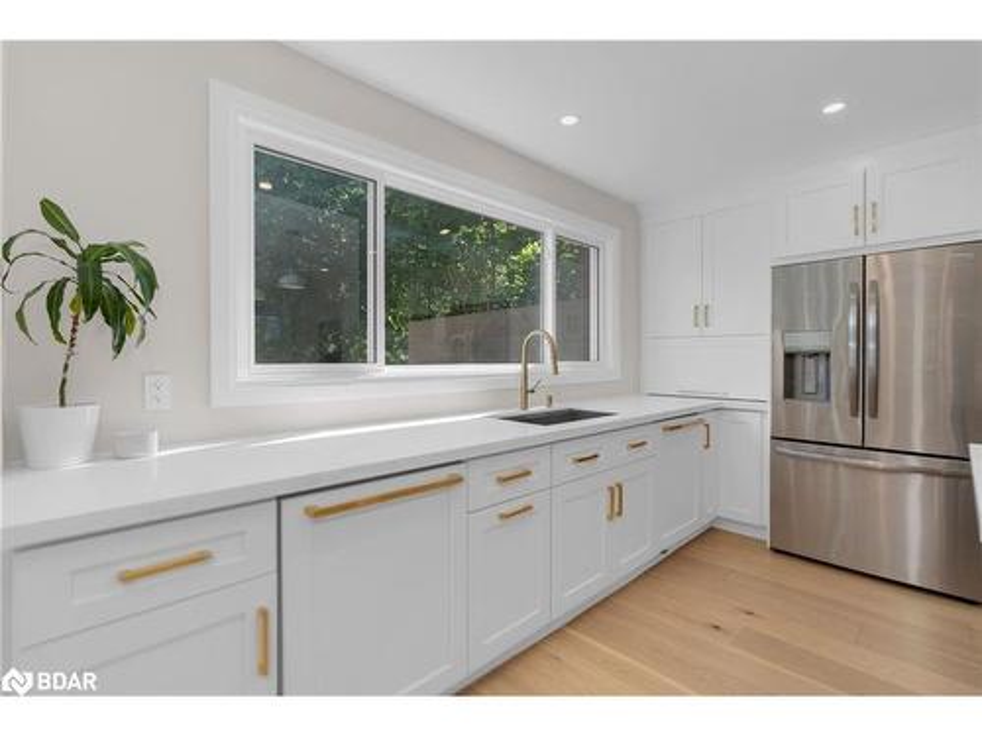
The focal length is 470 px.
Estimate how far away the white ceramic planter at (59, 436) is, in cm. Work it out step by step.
Edge pixels: (19, 428), (98, 428)
Actual size ≈ 20.2 cm
Apparent size = 98 - 19 = 79 px
Depth = focal length * actual size / apparent size = 470 * 20.2 / 79 = 120.2 cm
